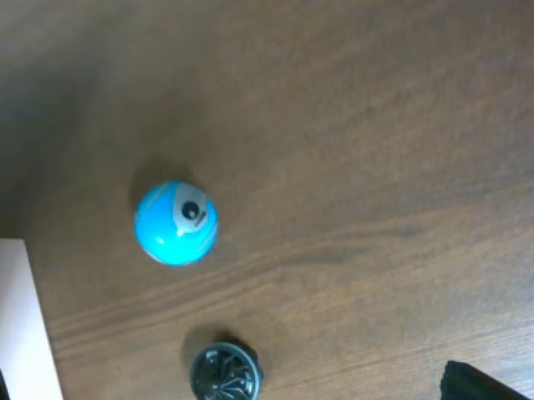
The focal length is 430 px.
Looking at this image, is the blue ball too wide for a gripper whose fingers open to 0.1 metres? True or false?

False

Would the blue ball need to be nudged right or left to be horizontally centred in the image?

Right

